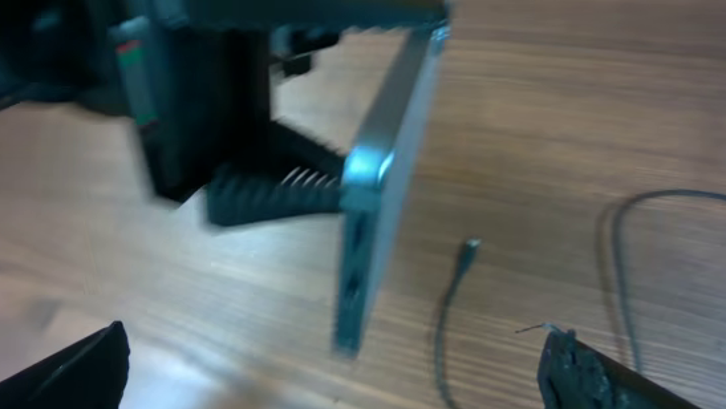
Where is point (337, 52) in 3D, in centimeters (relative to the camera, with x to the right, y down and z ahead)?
(-3.0, -17.8, 49.7)

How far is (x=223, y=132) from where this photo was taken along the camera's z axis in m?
0.180

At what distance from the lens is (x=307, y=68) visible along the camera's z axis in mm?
238

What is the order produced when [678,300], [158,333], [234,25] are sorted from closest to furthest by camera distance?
1. [234,25]
2. [678,300]
3. [158,333]

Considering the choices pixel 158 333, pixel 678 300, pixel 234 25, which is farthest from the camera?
pixel 158 333

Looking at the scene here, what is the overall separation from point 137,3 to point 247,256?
1.241ft

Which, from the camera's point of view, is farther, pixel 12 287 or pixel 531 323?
pixel 12 287

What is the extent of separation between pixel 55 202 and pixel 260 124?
1.613 ft

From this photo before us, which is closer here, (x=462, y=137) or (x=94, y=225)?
(x=462, y=137)

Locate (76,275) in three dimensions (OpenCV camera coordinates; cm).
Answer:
(-35.8, 8.9, 51.4)

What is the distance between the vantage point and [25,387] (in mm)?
63

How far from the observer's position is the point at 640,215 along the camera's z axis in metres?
0.415

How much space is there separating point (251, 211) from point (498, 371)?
335 millimetres

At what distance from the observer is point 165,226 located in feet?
1.647

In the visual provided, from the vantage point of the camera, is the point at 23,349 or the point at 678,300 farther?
the point at 23,349

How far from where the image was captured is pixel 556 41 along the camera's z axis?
17.86 inches

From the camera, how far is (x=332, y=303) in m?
0.454

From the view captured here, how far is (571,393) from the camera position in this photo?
8.6 centimetres

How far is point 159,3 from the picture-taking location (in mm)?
122

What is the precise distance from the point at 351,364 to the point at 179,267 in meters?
0.225

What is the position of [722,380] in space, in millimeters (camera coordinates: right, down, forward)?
(302, 148, 386)

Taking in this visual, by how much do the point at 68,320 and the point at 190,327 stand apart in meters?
0.170

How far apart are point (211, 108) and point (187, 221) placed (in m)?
0.371
